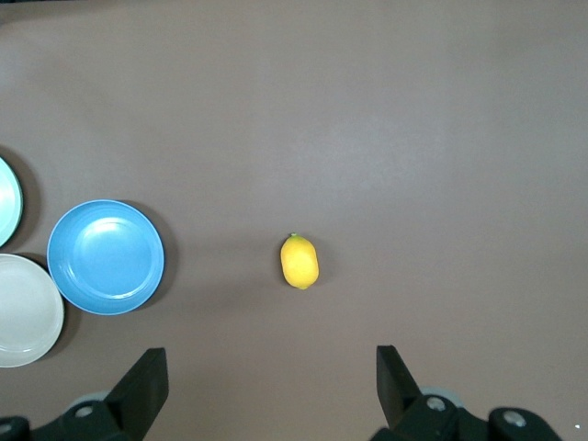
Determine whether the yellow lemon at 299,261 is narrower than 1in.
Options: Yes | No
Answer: No
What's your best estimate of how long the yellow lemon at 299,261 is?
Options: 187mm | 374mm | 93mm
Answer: 93mm
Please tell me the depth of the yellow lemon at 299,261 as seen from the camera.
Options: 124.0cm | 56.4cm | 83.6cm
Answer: 56.4cm
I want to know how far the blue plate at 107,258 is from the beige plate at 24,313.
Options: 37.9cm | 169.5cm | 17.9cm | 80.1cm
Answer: 17.9cm
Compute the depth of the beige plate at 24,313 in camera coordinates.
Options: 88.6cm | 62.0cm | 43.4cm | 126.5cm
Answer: 62.0cm
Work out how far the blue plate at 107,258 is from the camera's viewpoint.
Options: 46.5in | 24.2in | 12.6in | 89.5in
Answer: 24.2in
